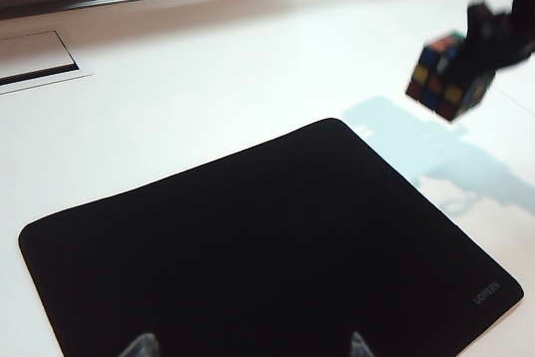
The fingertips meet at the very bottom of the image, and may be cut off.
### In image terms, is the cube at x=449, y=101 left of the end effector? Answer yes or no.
no

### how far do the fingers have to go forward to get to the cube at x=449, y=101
About 0.337 m, forward only.

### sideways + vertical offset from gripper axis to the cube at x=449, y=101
It's 0.149 m to the right and 0.066 m down.

